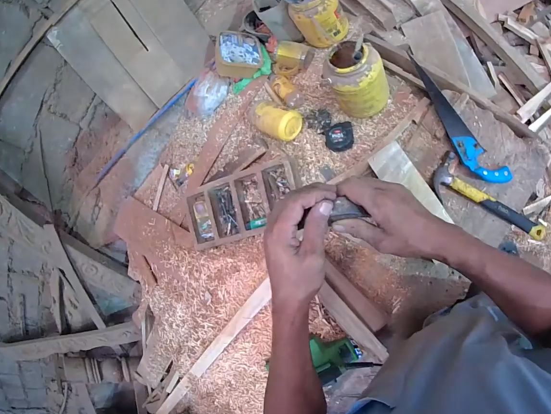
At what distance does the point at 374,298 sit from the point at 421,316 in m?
0.13

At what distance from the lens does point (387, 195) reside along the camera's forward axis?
12.81 inches

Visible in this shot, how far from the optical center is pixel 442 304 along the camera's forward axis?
2.008ft

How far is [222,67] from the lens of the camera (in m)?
0.94

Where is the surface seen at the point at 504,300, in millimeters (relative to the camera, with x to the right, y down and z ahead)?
(278, 126, 276)

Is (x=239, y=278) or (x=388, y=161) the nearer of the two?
(x=388, y=161)

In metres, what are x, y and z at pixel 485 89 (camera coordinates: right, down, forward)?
(0.763, -0.451, 0.840)

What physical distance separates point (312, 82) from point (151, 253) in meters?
0.82

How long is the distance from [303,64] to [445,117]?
0.50 meters

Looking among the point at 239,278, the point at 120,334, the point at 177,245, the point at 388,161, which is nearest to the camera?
the point at 388,161

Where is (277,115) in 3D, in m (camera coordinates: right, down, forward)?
(-0.001, -0.250, 0.798)

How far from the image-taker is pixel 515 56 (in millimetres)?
728

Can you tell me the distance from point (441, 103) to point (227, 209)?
2.194 feet

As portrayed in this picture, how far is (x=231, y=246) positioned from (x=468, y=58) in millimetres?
1086

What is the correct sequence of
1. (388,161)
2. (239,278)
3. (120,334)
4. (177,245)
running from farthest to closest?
(120,334)
(177,245)
(239,278)
(388,161)

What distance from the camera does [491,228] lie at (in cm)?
57.8

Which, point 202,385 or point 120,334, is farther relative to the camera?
point 120,334

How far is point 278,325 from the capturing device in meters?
0.34

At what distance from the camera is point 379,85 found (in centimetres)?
67.7

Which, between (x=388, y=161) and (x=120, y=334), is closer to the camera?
(x=388, y=161)

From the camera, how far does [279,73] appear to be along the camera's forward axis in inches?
36.32

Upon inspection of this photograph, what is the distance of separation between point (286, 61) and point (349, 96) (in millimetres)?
316

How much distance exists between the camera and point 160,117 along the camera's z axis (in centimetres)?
106.3
